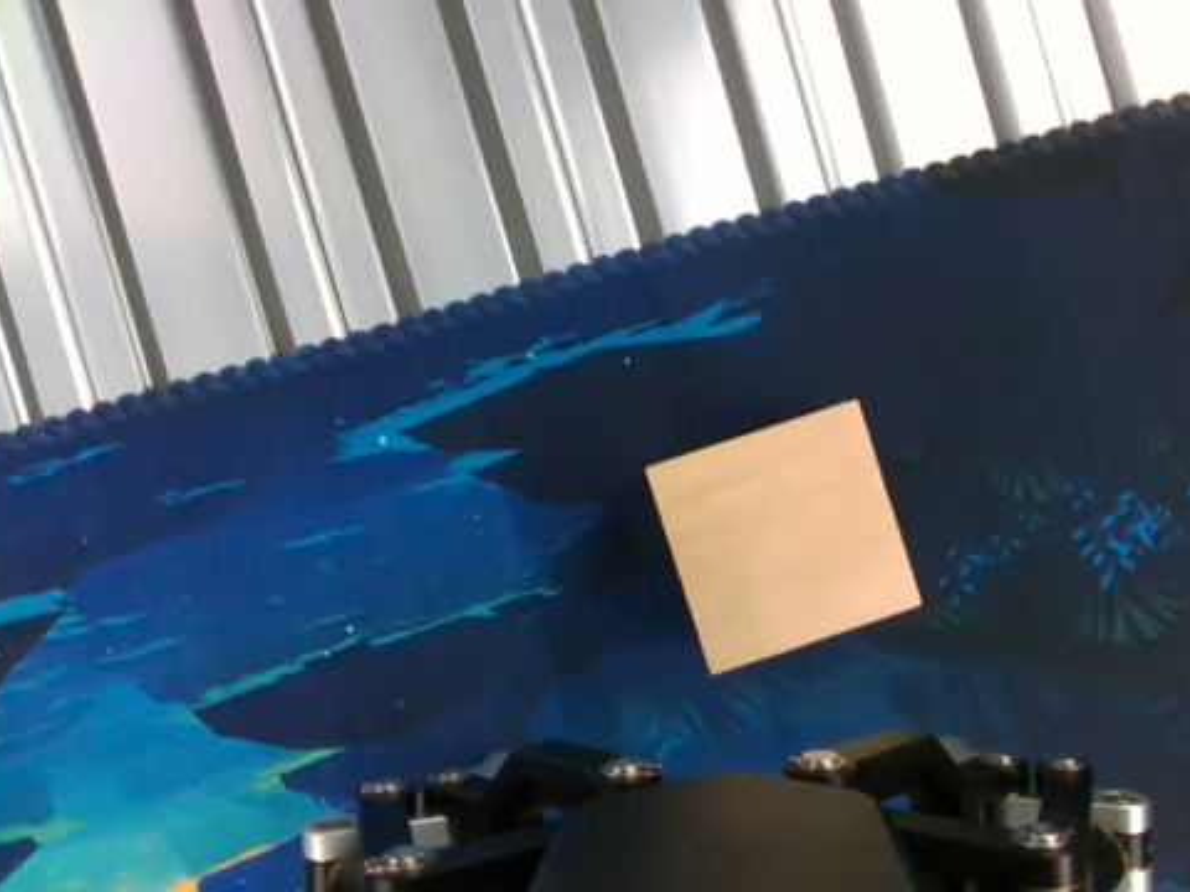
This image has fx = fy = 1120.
Input: In this image, is the block narrower than 30 mm?
Output: no
